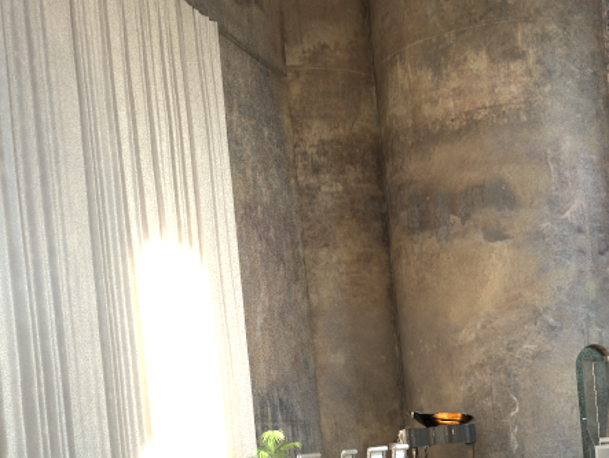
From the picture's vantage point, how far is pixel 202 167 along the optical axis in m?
20.9

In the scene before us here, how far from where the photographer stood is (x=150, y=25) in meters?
19.9

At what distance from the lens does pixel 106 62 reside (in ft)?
59.8

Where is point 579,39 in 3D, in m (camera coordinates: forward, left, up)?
(24.99, -5.43, 3.65)

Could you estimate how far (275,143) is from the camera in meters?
25.0

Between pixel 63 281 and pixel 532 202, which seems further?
pixel 532 202

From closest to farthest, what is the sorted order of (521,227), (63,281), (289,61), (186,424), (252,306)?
1. (63,281)
2. (186,424)
3. (252,306)
4. (521,227)
5. (289,61)

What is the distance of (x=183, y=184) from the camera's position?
66.1 feet

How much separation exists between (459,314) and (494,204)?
7.30 ft

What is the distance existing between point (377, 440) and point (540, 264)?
505 cm

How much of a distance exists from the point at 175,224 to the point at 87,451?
15.9 feet

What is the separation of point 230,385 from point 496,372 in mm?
6004

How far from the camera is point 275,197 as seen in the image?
24.5 metres

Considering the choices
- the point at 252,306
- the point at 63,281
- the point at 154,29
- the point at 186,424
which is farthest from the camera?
the point at 252,306

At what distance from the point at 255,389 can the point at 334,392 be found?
3.62 meters

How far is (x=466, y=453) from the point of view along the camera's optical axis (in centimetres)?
2377

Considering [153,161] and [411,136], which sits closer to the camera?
[153,161]

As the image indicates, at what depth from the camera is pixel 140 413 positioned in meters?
17.3

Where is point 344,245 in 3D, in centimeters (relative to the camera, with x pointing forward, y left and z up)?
(2591, -84, -36)

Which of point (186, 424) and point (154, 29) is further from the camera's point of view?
point (154, 29)

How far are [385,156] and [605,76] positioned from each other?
4733mm

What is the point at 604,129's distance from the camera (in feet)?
81.9

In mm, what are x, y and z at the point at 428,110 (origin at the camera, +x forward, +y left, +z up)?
(25118, -2479, 2295)
